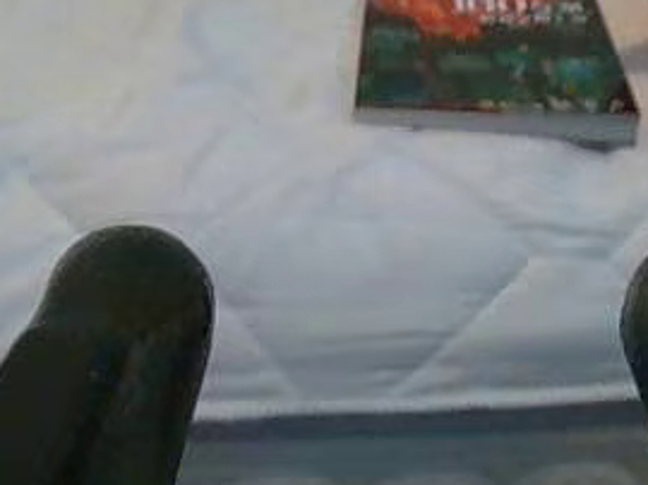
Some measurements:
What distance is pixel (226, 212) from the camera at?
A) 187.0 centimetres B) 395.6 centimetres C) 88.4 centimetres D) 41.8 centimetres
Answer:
D
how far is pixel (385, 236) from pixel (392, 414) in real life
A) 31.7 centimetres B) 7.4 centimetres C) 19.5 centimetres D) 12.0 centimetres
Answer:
B
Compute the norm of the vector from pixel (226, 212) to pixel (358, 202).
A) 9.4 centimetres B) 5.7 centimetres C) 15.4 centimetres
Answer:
B
